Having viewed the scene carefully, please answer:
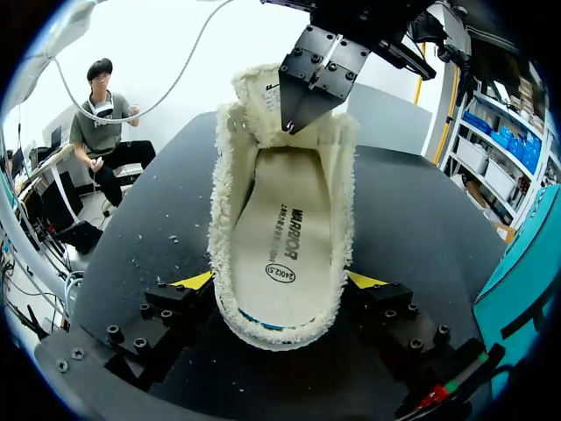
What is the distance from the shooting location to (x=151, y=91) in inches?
40.10

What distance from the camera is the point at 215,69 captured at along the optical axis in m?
1.04

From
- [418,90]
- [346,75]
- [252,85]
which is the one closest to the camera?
[346,75]

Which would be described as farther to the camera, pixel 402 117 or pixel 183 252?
pixel 402 117

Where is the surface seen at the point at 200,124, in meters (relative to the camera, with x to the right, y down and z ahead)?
(-0.229, -0.238, 0.449)

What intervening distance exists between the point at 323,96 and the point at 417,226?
7.33 inches

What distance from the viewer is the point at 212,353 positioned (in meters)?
0.08

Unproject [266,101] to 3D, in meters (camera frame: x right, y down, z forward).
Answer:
(-0.012, -0.089, 0.133)

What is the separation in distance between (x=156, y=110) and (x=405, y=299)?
179.9 centimetres

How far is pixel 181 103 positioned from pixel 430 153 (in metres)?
2.62

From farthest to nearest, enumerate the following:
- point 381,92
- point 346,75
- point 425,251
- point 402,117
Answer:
point 402,117 > point 381,92 > point 425,251 > point 346,75

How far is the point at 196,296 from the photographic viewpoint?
7.3 cm

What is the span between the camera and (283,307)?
8.1 centimetres

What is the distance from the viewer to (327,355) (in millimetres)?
84

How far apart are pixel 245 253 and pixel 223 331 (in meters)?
0.06

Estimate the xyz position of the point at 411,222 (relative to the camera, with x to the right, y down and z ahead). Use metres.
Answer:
(0.160, 0.016, 0.185)

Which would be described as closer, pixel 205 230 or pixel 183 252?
pixel 183 252

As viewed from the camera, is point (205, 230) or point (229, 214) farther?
point (205, 230)

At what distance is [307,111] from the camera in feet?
0.34

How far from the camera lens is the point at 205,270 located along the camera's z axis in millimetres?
125

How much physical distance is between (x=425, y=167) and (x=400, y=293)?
43.9 centimetres

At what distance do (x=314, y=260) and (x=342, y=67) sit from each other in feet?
0.40

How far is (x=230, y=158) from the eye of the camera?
10.2cm
